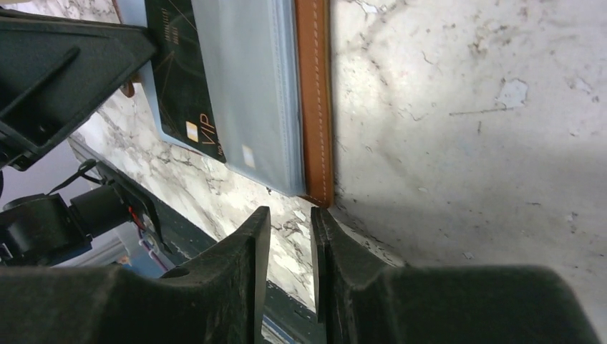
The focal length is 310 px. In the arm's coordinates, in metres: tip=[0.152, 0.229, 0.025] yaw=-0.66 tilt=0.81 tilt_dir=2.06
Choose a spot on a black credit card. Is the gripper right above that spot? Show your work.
Black credit card: at (180, 78)
Going straight down, the gripper lands at: (312, 198)
Offset right in the picture ≈ -0.078 m
Offset up in the picture ≈ 0.051 m
Picture right, in the arm's axes = (cos(yaw), sin(yaw)) = (cos(-0.66), sin(-0.66)) = (0.790, -0.613)
Picture up, in the arm's axes = (-sin(yaw), cos(yaw)) = (0.613, 0.790)
Move = offset right × picture right + offset up × picture up = -0.078 × (0.790, -0.613) + 0.051 × (0.613, 0.790) = (-0.030, 0.088) m
Target = tip + move = (0.152, 0.229) + (-0.030, 0.088) = (0.122, 0.317) m
Distance to move = √((-0.030)² + 0.088²) = 0.093 m
Lined up (within 0.02 m)? 0.093 ≥ 0.02, so no
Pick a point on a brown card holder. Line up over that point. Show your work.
Brown card holder: at (319, 28)
Going straight down, the gripper lands at: (312, 198)
Offset right in the picture ≈ 0.008 m
Offset up in the picture ≈ 0.081 m
Picture right, in the arm's axes = (cos(yaw), sin(yaw)) = (cos(-0.66), sin(-0.66)) = (0.790, -0.613)
Picture up, in the arm's axes = (-sin(yaw), cos(yaw)) = (0.613, 0.790)
Move = offset right × picture right + offset up × picture up = 0.008 × (0.790, -0.613) + 0.081 × (0.613, 0.790) = (0.056, 0.059) m
Target = tip + move = (0.152, 0.229) + (0.056, 0.059) = (0.208, 0.288) m
Distance to move = √(0.056² + 0.059²) = 0.081 m
Lined up already (within 0.02 m)? 0.081 ≥ 0.02, so no
